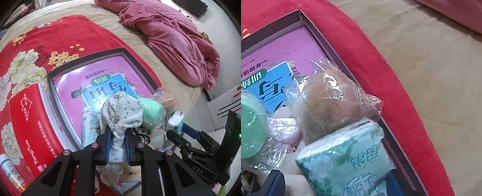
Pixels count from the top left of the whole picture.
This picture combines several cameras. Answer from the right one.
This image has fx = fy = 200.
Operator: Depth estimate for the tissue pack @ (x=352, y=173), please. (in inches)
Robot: 4.2 inches
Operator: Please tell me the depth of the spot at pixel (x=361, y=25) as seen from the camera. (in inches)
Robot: 11.1 inches
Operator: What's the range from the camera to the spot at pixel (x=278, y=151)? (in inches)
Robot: 5.3 inches
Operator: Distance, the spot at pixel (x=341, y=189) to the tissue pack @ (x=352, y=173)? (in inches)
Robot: 0.5 inches
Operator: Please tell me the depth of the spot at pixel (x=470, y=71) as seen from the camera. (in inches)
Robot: 8.6 inches
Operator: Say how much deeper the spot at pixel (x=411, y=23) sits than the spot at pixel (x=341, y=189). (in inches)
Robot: 6.6 inches
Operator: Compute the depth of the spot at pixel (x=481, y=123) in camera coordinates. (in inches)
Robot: 7.2 inches
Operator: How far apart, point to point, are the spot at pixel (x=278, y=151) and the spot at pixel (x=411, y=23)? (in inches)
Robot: 9.5 inches
